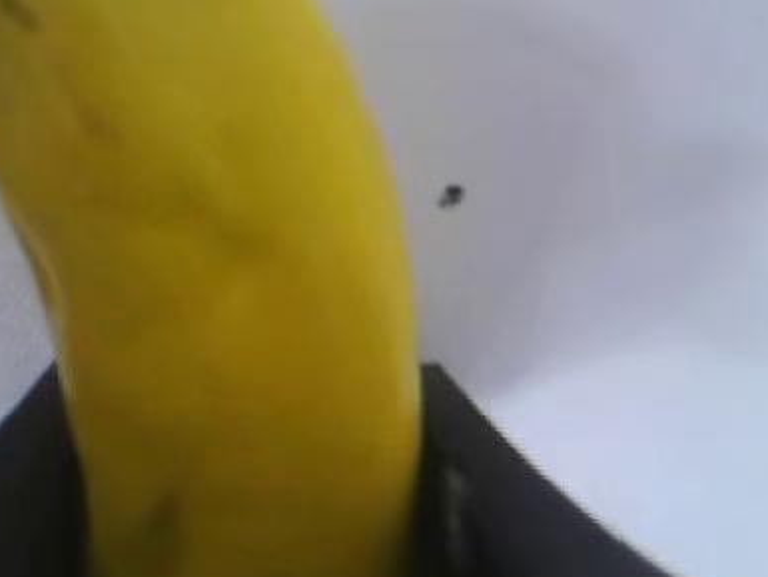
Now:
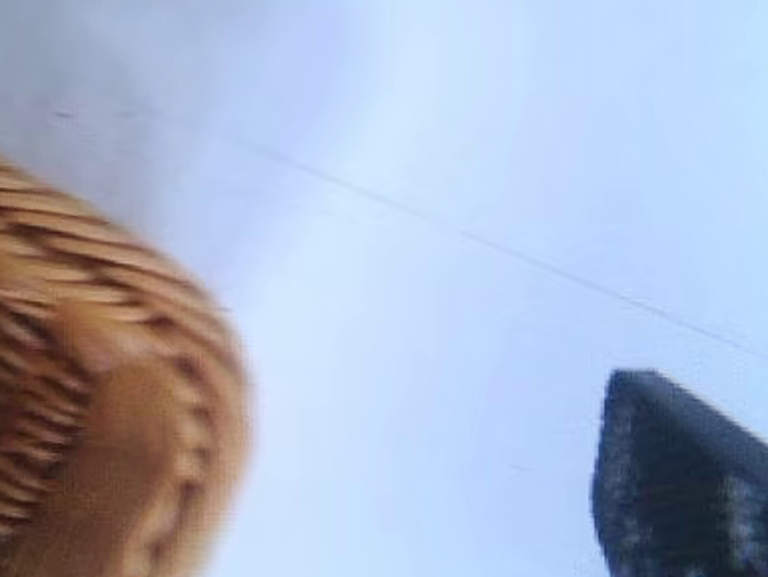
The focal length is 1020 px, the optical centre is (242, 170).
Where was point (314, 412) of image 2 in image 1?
out of view
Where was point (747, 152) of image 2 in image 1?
out of view
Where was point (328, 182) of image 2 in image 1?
out of view
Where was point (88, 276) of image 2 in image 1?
out of view
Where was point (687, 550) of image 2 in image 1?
on the gripper
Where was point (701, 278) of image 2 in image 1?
out of view
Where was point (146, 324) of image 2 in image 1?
out of view
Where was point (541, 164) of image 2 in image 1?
out of view
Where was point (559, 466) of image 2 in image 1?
out of view
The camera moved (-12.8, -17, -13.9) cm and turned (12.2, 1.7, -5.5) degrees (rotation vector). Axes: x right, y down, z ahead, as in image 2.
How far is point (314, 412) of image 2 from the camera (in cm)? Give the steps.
In image 1: out of view, so can't triangulate
Depth by eye ≈ 29.7 cm
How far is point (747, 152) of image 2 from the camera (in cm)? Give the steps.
In image 1: out of view, so can't triangulate
Depth by eye ≈ 30.7 cm
